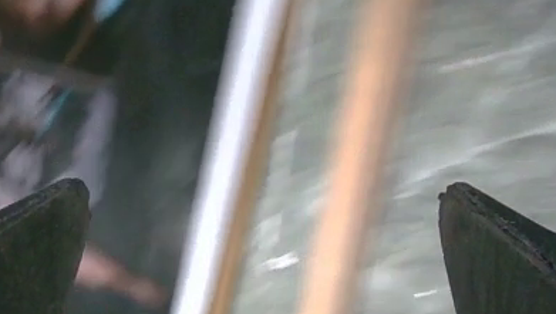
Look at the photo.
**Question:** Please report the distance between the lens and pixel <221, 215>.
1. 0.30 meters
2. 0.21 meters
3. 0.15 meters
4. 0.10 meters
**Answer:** 1. 0.30 meters

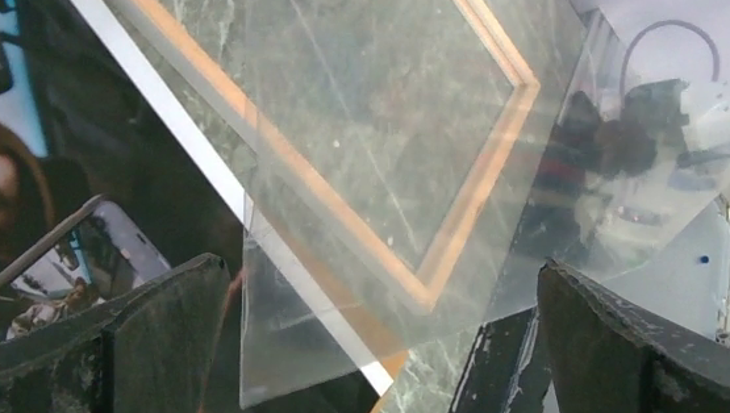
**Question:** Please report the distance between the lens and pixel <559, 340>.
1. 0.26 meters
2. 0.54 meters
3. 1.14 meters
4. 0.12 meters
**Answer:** 4. 0.12 meters

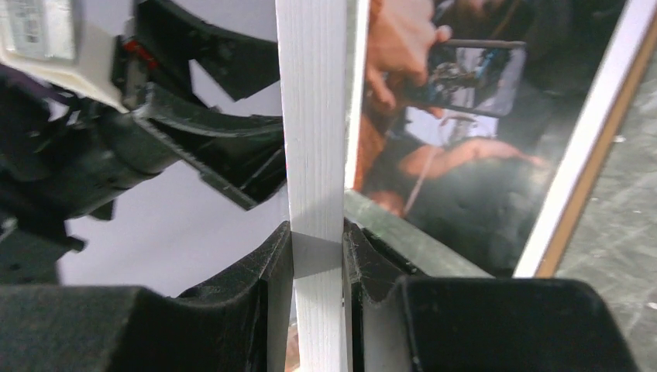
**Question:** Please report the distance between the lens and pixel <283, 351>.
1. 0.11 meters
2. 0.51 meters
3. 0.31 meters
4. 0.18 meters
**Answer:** 1. 0.11 meters

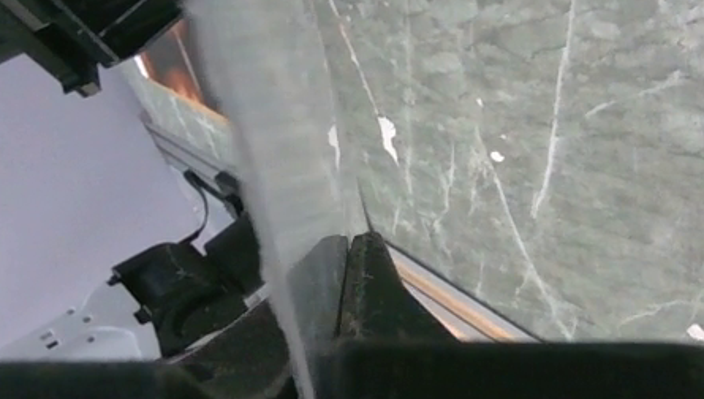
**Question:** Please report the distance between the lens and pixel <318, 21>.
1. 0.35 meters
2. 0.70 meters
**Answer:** 1. 0.35 meters

